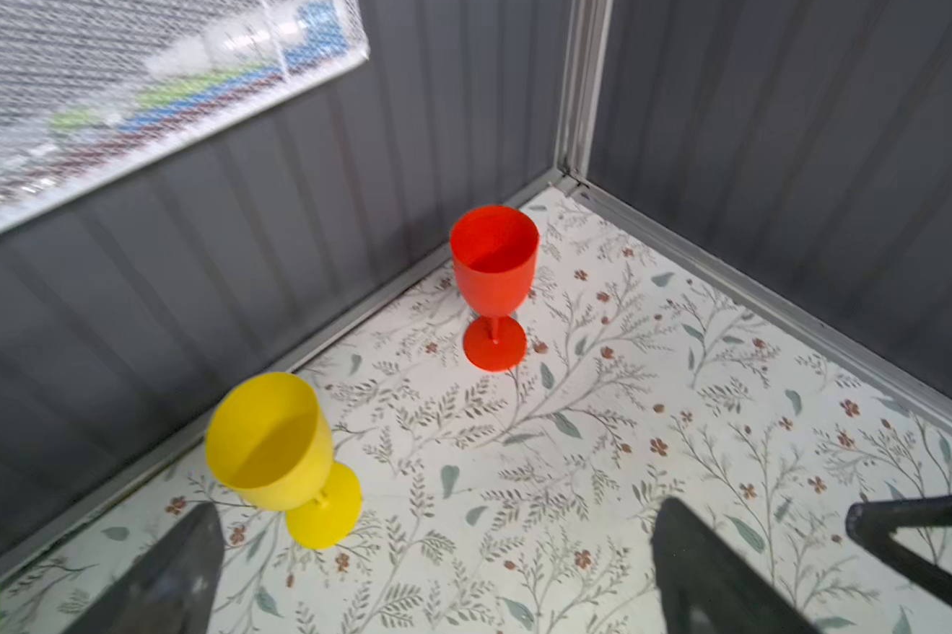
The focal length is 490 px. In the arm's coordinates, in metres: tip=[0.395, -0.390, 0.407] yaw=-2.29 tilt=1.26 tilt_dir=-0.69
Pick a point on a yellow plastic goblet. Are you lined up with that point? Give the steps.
Yellow plastic goblet: pixel (269, 444)
Spot straight below the gripper: below the picture
Gap right in the picture ≈ -0.159 m
Gap up in the picture ≈ 0.150 m
Picture right, in the arm's axes = (cos(yaw), sin(yaw)) = (cos(-2.29), sin(-2.29)) = (-0.659, -0.752)
Picture up, in the arm's axes = (-sin(yaw), cos(yaw)) = (0.752, -0.659)
Move = gap right * picture right + gap up * picture up = -0.159 * (-0.659, -0.752) + 0.150 * (0.752, -0.659) = (0.218, 0.021) m
New position = tip + move = (0.395, -0.390) + (0.218, 0.021) = (0.613, -0.369) m
Length of the move = sqrt(0.218^2 + 0.021^2) = 0.219 m
Lined up (within 0.02 m)? 0.219 >= 0.02, so no
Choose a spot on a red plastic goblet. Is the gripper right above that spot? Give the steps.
Red plastic goblet: pixel (495, 237)
Spot straight below the gripper: below the picture
Gap right in the picture ≈ 0.043 m
Gap up in the picture ≈ 0.332 m
Picture right, in the arm's axes = (cos(yaw), sin(yaw)) = (cos(-2.29), sin(-2.29)) = (-0.659, -0.752)
Picture up, in the arm's axes = (-sin(yaw), cos(yaw)) = (0.752, -0.659)
Move = gap right * picture right + gap up * picture up = 0.043 * (-0.659, -0.752) + 0.332 * (0.752, -0.659) = (0.221, -0.251) m
New position = tip + move = (0.395, -0.390) + (0.221, -0.251) = (0.616, -0.641) m
Length of the move = sqrt(0.221^2 + (-0.251)^2) = 0.334 m
Lined up (within 0.02 m)? 0.334 >= 0.02, so no
